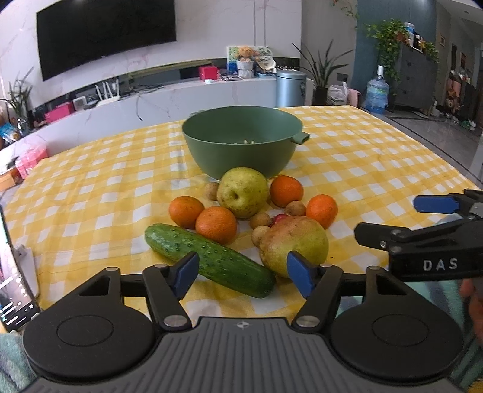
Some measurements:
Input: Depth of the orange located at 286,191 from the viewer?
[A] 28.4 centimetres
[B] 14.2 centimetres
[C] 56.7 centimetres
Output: A
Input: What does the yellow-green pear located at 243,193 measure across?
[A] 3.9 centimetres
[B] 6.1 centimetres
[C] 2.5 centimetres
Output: B
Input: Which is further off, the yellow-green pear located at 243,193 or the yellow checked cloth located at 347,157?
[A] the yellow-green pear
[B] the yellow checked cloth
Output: B
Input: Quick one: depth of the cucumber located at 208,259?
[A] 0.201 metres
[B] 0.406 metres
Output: A
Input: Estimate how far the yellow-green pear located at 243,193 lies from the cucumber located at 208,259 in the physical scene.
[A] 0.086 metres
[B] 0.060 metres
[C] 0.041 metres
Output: A
